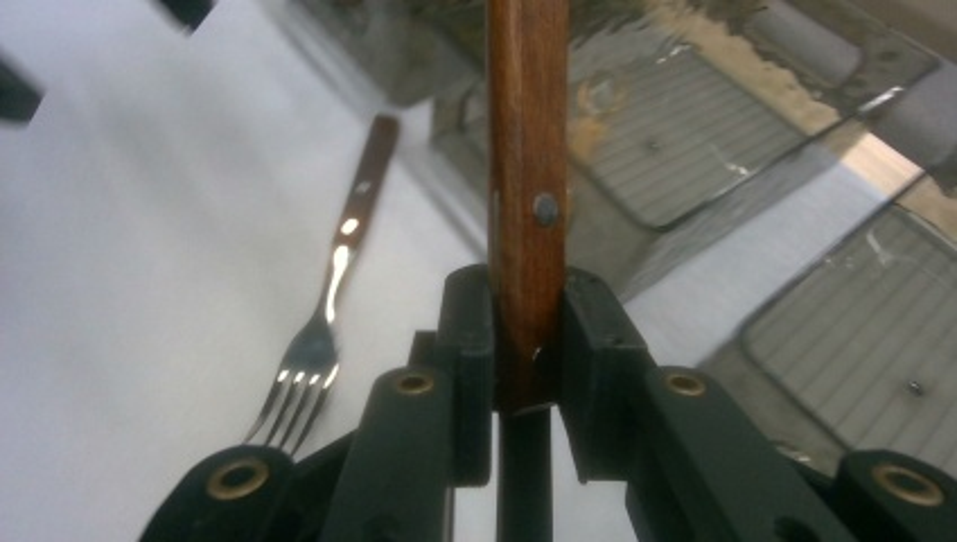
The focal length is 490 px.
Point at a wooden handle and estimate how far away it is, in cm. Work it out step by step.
Position in the image: (527, 25)
Edge pixels: (490, 206), (565, 206)
Apparent size = 565 − 490 = 75 px
True size ≈ 1.3 cm
Depth = focal length × true size ÷ apparent size = 490 × 1.3 ÷ 75 = 8.5 cm
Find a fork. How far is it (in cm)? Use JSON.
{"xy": [308, 371], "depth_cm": 21.2}
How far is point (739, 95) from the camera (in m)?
0.369
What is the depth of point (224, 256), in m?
0.238
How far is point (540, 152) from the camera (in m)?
0.083
